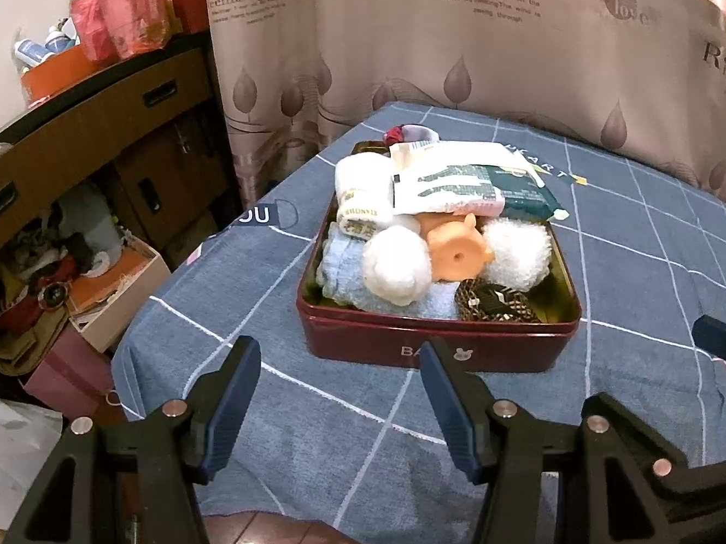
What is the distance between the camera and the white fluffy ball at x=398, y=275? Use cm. 18.7 cm.
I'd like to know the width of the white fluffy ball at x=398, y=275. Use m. 0.040 m.
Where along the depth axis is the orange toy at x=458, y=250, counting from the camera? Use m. 0.214 m.
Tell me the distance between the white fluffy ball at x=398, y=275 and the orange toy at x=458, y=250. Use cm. 5.6 cm.
